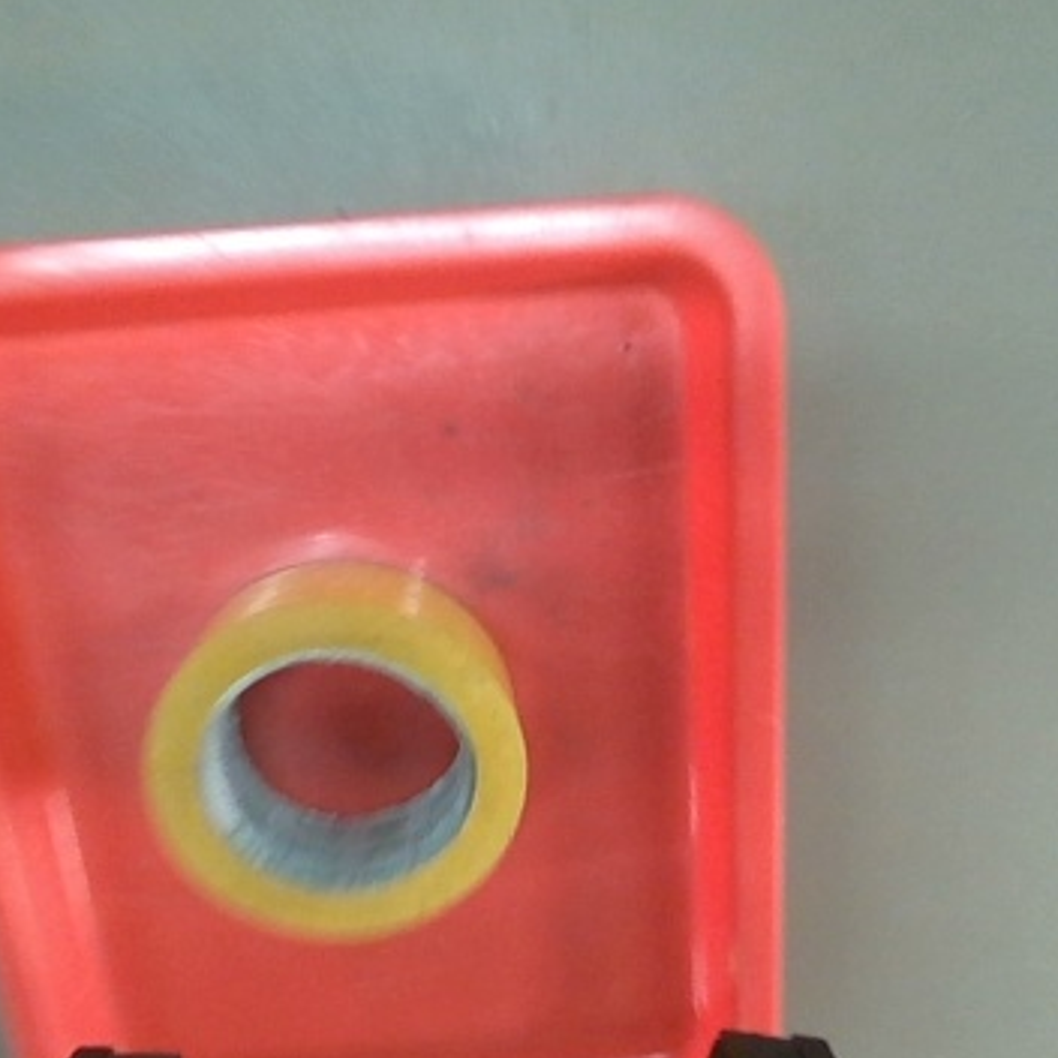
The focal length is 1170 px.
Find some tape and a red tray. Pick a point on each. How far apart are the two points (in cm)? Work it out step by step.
Tape: at (314, 873), depth ~ 37.1 cm
Red tray: at (521, 407), depth ~ 36.1 cm
Gap in the image plane ~ 16.0 cm
Depth gap = 37.1 - 36.1 = 1.0 cm
Distance = sqrt(gap in the image plane**2 + depth gap**2) = sqrt(16.0**2 + 1.0**2) = 16.0 cm
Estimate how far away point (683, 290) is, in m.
0.343
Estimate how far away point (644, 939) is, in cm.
43.1
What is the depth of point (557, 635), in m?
0.388
